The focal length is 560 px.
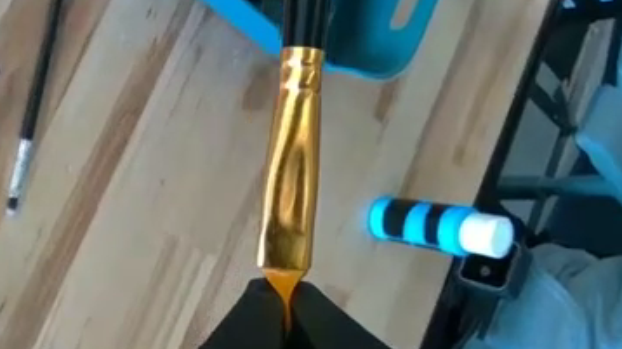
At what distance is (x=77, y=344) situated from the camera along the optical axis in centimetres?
29.9

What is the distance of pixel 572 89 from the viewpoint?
2.34 meters

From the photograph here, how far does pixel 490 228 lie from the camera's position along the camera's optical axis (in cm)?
37.6

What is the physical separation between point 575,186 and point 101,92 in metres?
0.84

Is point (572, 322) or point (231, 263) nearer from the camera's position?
point (231, 263)

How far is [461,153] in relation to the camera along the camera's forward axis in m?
0.51

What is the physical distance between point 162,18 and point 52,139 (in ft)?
0.31

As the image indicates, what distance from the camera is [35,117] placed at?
276 mm

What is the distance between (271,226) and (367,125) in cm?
34.6

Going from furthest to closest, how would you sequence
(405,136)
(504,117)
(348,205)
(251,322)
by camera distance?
(504,117) → (405,136) → (348,205) → (251,322)

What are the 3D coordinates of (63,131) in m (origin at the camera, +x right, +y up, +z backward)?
(-0.133, 0.024, -0.288)

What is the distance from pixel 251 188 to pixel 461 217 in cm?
14.1

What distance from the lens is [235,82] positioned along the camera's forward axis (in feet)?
1.17

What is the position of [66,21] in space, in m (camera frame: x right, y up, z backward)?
(-0.129, 0.081, -0.287)

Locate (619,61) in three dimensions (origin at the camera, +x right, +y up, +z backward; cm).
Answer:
(117.1, 42.7, -239.0)

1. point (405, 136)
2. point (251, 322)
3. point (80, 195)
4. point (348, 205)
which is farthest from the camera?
point (405, 136)

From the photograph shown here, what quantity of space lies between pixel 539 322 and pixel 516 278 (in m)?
0.28

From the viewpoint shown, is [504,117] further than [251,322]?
Yes

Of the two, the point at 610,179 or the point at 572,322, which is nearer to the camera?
the point at 572,322

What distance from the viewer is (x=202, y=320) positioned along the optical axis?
0.35 m

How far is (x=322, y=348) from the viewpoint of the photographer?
7.6 cm

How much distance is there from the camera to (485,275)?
0.49 meters

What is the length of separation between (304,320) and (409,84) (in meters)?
0.40
